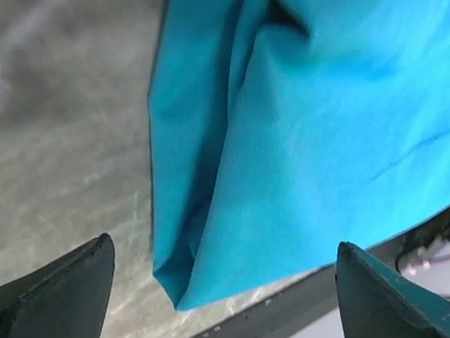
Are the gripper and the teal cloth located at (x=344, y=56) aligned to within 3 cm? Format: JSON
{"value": false}
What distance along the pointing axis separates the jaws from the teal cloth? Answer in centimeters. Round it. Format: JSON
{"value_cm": 7}
